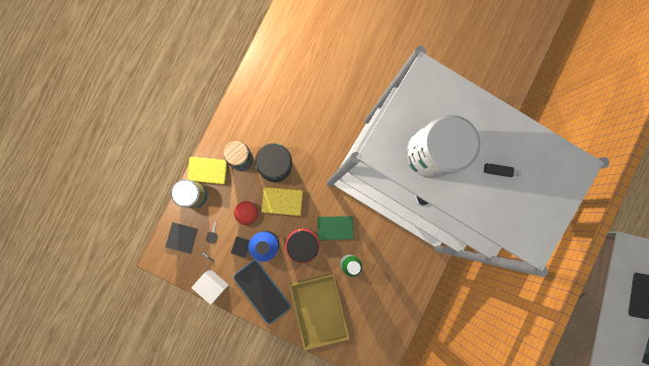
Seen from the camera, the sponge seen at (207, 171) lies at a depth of 4.2 feet.
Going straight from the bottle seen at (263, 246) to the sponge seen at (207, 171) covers 0.8 feet.
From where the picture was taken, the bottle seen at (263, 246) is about 3.9 feet away.
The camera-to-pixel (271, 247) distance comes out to 3.9 feet.
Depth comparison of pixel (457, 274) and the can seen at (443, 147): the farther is pixel (457, 274).
